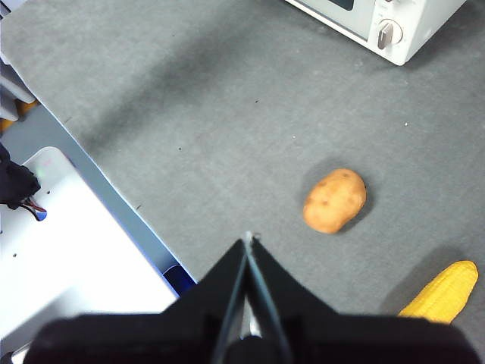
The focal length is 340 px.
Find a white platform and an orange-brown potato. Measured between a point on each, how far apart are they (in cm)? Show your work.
White platform: at (68, 249), depth ≈ 50.5 cm
Orange-brown potato: at (335, 199), depth ≈ 41.7 cm
Difference across the image ≈ 37.9 cm
Depth difference = 50.5 − 41.7 = 8.8 cm
Total distance = √(difference across the image² + depth difference²) = √(37.9² + 8.8²) = 38.9 cm
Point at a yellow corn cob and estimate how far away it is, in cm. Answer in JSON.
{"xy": [442, 292], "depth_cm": 37.8}
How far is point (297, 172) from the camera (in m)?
0.499
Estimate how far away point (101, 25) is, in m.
0.663
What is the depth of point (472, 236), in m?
0.433
